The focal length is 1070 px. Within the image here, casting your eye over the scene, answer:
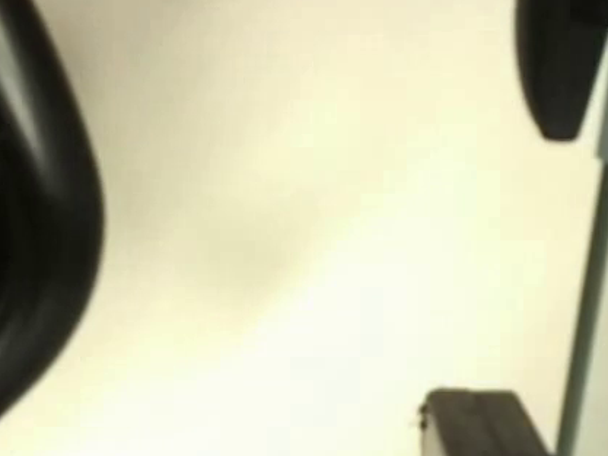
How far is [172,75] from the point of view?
0.18 metres

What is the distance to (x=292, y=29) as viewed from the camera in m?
0.19

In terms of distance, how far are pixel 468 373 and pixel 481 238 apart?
0.03m

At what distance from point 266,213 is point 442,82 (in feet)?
0.14

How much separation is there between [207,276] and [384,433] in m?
0.06

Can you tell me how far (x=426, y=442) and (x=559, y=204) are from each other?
0.09 metres

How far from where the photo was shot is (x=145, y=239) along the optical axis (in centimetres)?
19.0

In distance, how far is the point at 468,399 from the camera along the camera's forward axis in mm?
161

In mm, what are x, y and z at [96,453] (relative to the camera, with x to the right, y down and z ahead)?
(-40, 44, 202)

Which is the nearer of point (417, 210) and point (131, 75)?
point (131, 75)

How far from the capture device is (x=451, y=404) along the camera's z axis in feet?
0.52

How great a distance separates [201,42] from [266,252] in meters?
0.04

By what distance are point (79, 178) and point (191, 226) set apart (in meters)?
0.04

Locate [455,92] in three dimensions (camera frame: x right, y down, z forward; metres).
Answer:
(0.029, -0.025, 0.207)

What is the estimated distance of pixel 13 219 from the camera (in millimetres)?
150

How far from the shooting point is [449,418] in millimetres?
155

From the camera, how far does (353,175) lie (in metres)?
0.20

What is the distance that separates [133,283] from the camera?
19.2cm

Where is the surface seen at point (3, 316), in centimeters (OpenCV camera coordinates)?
(-4.4, 1.3, 15.6)
